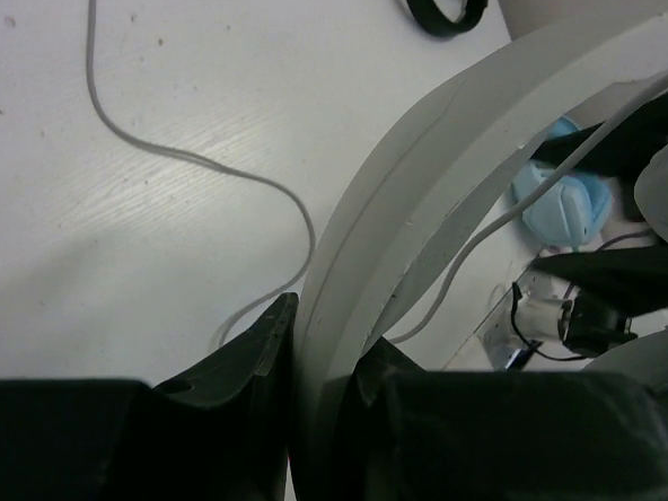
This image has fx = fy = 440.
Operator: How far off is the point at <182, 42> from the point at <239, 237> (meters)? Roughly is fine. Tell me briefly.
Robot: I'd say 0.19 metres.
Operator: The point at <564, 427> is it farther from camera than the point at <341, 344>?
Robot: No
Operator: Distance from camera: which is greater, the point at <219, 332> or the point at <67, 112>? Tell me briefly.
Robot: I'd go with the point at <219, 332>.
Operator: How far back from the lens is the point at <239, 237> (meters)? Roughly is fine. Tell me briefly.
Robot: It's about 0.43 metres away.
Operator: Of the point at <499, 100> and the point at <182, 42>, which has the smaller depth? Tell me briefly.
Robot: The point at <499, 100> sits closer.
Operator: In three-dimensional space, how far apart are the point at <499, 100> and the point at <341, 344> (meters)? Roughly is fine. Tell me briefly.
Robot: It's about 0.05 metres.
